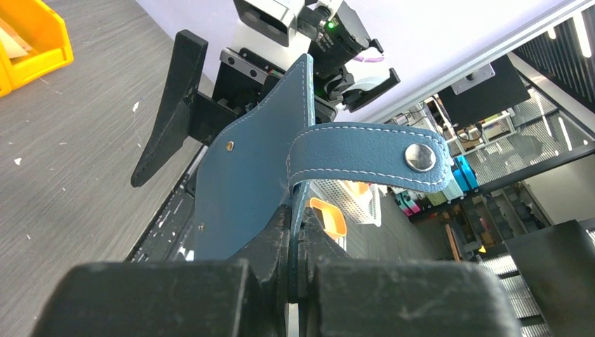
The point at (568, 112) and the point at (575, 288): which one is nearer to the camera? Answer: the point at (575, 288)
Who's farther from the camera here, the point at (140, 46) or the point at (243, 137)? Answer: the point at (140, 46)
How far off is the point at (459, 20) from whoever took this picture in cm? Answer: 70.7 cm
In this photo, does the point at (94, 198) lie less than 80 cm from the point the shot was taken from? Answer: yep
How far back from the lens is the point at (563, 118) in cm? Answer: 432.1 cm
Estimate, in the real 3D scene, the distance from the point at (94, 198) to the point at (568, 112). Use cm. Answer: 570.4 cm
